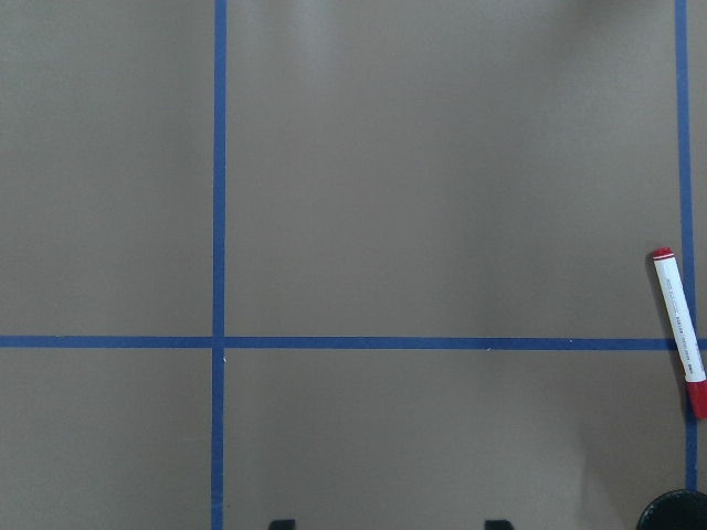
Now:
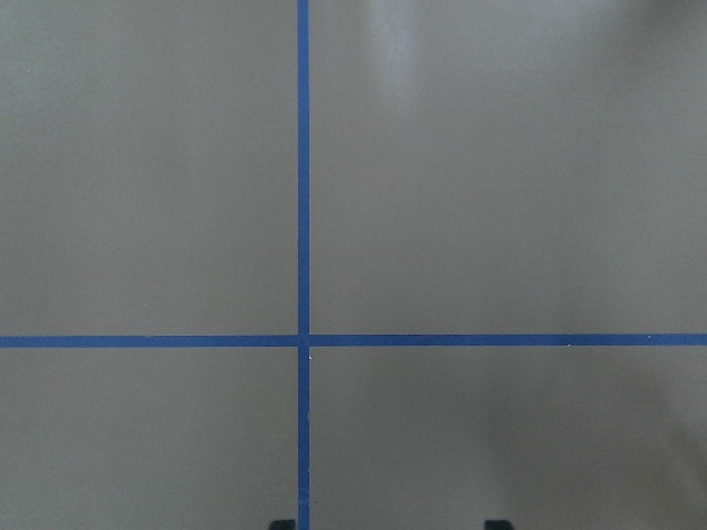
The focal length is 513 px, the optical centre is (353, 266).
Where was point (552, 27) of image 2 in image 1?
[479, 21]
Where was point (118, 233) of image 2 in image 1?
[28, 230]
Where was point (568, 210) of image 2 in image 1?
[491, 211]
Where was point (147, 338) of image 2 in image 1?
[57, 338]
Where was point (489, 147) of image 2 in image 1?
[412, 145]
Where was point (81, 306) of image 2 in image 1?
out of view
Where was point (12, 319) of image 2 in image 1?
out of view
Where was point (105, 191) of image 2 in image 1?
[15, 186]
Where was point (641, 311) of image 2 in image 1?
[562, 315]
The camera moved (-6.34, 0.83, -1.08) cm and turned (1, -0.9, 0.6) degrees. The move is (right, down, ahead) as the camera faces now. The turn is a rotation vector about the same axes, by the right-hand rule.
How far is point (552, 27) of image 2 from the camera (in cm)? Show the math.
Match in image 1: (479, 21)
Lens distortion: small
Corrected for the turn = (479, 21) rotated by (-1, 0.9, -0.6) degrees = (484, 30)
Disparity in x = 484 - 552 = -68 px
Pixels from centre = 484 - 353 = 131 px
Depth = (focal length * move right - pixels from centre * move ahead) / disparity = (513 * (-6.34) - 131 * (-1.08)) / (-68) = (-3252.42 - (-141.48)) / (-68) = -3110.94 / (-68) = 45.7 cm
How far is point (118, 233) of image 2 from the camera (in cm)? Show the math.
Match in image 1: (28, 230)
Lens distortion: small
Corrected for the turn = (28, 230) rotated by (-1, 0.9, -0.6) degrees = (39, 243)
Disparity in x = 39 - 118 = -79 px
Pixels from centre = 39 - 353 = -314 px
Depth = (focal length * move right - pixels from centre * move ahead) / disparity = (513 * (-6.34) - (-314) * (-1.08)) / (-79) = (-3252.42 - 339.12) / (-79) = -3591.54 / (-79) = 45.5 cm
